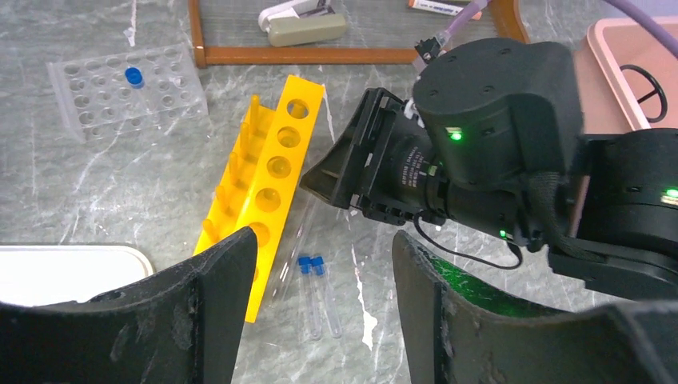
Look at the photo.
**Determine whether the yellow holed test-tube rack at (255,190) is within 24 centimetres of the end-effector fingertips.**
Yes.

